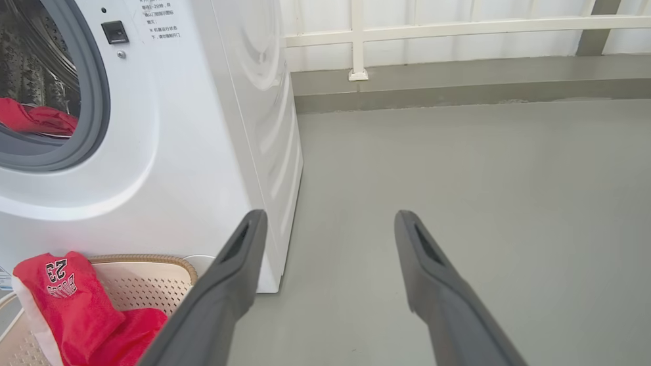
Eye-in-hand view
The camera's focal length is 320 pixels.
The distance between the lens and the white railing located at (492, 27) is 116.5 cm.
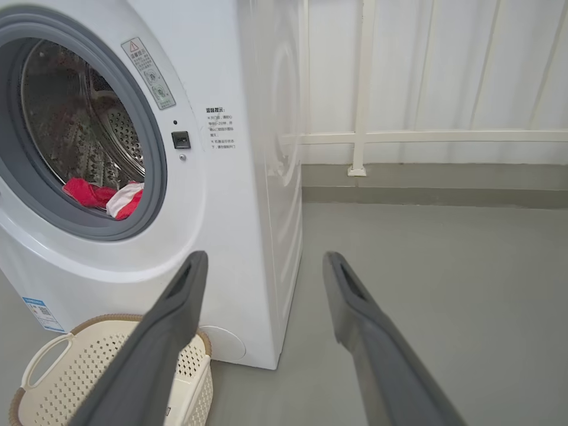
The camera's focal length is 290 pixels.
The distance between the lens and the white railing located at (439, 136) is 120.5 cm.
